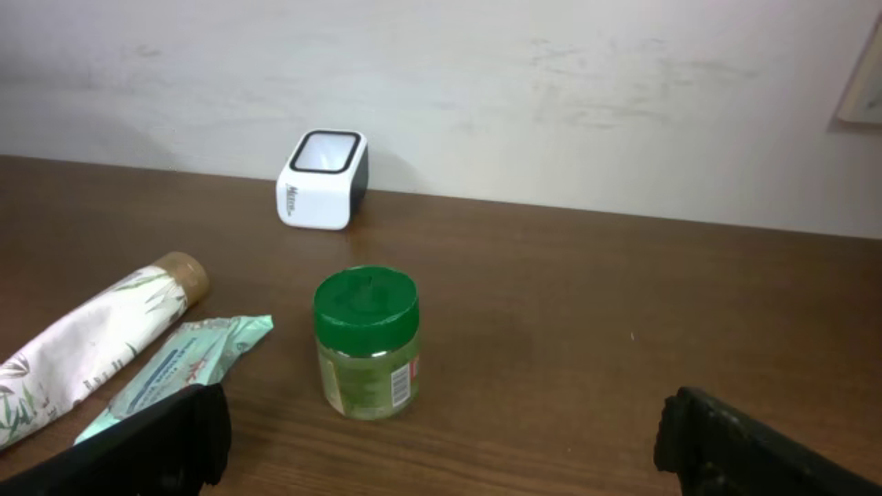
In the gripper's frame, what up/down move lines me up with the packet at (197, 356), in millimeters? Down 117 mm.
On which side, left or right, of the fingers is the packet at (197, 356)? Left.
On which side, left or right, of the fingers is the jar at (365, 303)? Left.
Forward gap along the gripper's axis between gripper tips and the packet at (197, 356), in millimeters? 165 mm.
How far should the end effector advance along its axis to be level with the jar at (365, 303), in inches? 6.4 in.
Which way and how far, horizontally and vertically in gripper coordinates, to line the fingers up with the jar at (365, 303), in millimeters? Left 45 mm, down 75 mm.
